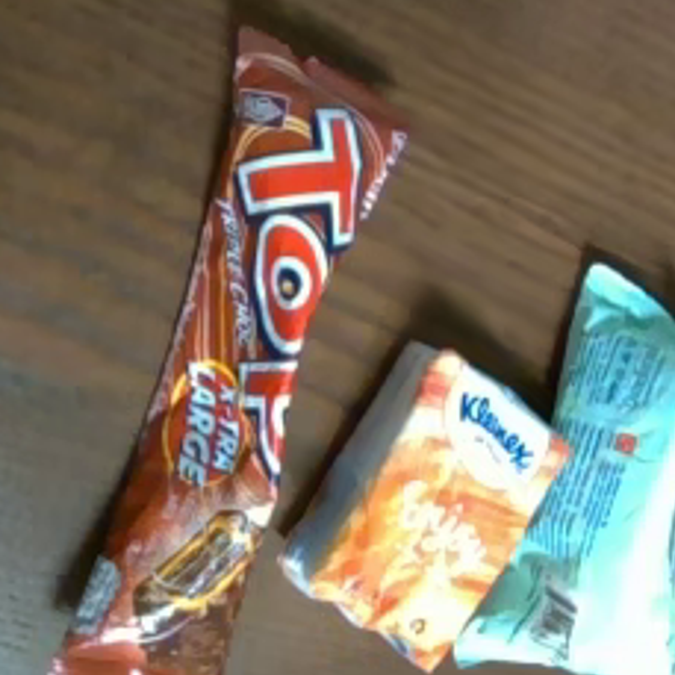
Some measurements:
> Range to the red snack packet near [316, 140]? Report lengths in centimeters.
22.9 centimeters
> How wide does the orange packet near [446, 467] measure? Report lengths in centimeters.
5.2 centimeters
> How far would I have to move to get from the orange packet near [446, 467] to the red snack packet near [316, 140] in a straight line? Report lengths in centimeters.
8.9 centimeters
